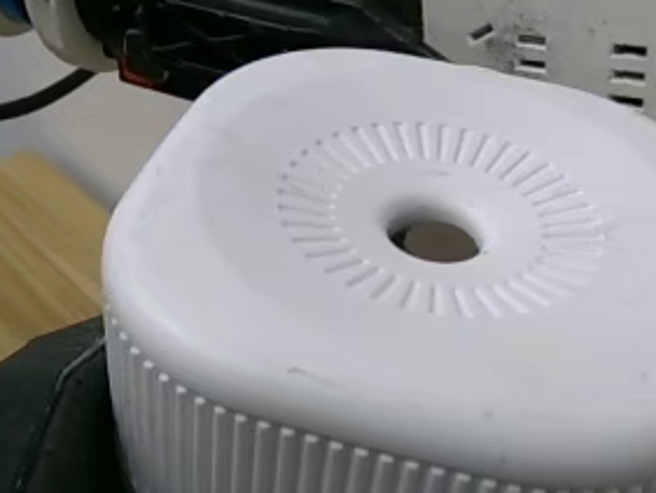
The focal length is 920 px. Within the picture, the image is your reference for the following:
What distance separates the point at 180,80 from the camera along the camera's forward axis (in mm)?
222

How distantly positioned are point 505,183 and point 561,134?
1.1 centimetres

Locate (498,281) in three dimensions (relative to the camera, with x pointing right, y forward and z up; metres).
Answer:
(0.015, 0.078, -0.003)

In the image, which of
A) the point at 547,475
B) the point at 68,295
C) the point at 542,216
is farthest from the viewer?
the point at 68,295

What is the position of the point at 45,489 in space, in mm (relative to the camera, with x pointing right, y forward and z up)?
(-21, 68, -18)

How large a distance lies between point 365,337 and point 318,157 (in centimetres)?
2.7

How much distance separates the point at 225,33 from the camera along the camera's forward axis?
210 mm

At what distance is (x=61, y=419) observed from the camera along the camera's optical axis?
74 mm

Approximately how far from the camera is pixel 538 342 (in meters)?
0.071

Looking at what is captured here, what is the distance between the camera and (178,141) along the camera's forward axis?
0.292 feet

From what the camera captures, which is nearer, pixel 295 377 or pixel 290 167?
pixel 295 377

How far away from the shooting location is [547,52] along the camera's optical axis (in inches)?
8.20

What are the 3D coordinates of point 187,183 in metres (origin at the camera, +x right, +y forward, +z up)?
(-0.012, 0.081, 0.006)

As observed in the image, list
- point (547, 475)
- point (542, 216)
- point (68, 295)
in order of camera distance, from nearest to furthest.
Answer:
point (547, 475) < point (542, 216) < point (68, 295)

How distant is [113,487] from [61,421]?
13 millimetres

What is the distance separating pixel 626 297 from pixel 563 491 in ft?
0.062

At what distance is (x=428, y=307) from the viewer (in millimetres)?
73

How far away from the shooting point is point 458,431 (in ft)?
0.210

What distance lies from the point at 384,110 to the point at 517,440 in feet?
0.147

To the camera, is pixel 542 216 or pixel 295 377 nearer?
pixel 295 377

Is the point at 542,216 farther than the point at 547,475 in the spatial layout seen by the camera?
Yes

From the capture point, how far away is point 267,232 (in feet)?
0.259
